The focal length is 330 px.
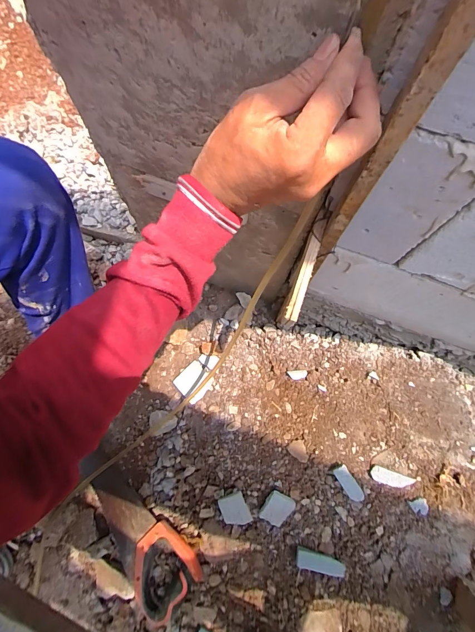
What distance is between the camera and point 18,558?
26.05 inches

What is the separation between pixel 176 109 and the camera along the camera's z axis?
32.6cm

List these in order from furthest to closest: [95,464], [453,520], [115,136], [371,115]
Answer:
[95,464]
[453,520]
[115,136]
[371,115]

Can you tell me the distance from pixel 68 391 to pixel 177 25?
11.66 inches

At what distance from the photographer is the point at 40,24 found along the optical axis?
29.1 centimetres

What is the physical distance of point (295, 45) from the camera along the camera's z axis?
23.3 centimetres

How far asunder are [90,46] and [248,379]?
614 mm

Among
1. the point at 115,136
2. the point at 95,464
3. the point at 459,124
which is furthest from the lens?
the point at 95,464

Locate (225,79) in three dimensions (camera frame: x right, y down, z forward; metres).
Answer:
(-0.010, -0.200, 0.275)

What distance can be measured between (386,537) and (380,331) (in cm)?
37.9

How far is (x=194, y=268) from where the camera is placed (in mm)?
251

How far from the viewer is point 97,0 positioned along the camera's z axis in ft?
0.82

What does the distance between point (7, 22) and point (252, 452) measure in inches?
51.51

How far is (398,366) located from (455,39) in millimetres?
622

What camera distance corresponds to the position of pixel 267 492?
64.8 centimetres

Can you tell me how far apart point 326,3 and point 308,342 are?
1.949ft

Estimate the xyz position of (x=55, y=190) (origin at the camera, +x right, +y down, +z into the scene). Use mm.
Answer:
(-229, -159, 410)

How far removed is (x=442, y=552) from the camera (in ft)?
1.84

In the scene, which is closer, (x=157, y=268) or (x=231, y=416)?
(x=157, y=268)

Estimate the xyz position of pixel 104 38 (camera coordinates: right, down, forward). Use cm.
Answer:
(-11.5, -23.9, 28.0)

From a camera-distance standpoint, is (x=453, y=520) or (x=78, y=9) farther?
(x=453, y=520)

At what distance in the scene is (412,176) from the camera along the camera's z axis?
0.30 m

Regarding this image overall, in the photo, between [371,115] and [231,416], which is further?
[231,416]
